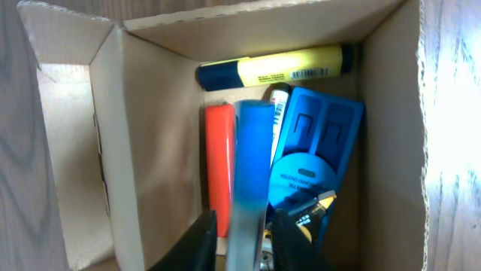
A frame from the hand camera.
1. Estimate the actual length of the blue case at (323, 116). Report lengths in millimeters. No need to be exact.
Approximately 83mm.
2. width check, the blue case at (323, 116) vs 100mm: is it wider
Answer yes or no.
No.
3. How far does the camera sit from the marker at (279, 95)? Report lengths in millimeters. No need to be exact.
Approximately 186mm.
